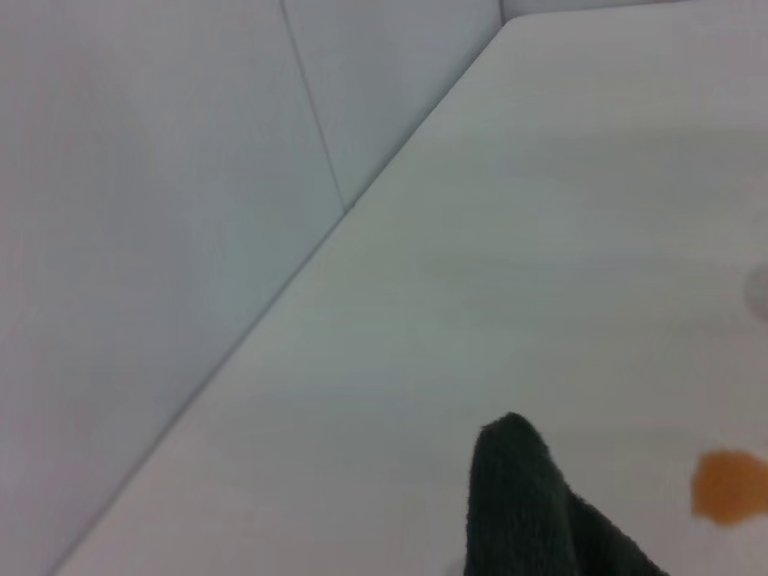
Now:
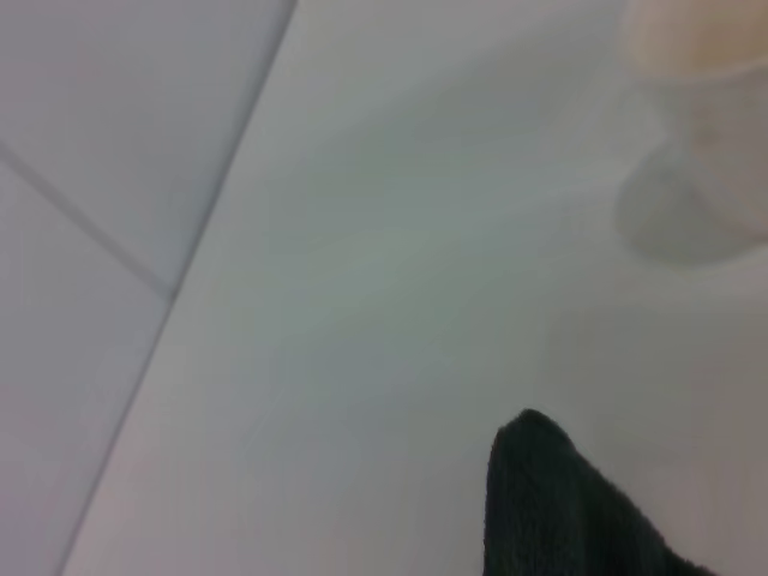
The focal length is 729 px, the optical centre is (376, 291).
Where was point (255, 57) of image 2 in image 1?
[466, 55]
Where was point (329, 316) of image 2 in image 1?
[489, 269]
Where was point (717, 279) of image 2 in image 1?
out of view
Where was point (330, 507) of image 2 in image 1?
[464, 393]
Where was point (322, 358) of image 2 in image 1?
[476, 295]
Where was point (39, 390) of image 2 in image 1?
[255, 227]
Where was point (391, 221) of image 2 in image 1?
[560, 222]
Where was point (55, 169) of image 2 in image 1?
[323, 73]
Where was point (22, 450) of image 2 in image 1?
[231, 263]
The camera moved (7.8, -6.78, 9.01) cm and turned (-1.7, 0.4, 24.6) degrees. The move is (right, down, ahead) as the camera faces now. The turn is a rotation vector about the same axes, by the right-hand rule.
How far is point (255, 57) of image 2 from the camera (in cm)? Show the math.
In image 1: (466, 55)
Lens distortion: small
Corrected for the turn = (466, 55) rotated by (1.7, -0.4, -24.6) degrees = (350, 16)
Parallax in x = 350 - 255 = 95 px
Pixels from centre = 350 - 376 = -26 px
Depth = (focal length × move right - pixels from centre × move ahead) / parallax = (729 × 7.8 - (-26) × 9.01) / 95 = (5686.2 - (-234.26)) / 95 = 5920.46 / 95 = 62.3 cm
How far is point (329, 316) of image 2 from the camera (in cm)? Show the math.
In image 1: (489, 269)
Lens distortion: small
Corrected for the turn = (489, 269) rotated by (1.7, -0.4, -24.6) degrees = (460, 204)
Parallax in x = 460 - 329 = 131 px
Pixels from centre = 460 - 376 = 84 px
Depth = (focal length × move right - pixels from centre × move ahead) / parallax = (729 × 7.8 - 84 × 9.01) / 131 = (5686.2 - 756.84) / 131 = 4929.36 / 131 = 37.6 cm
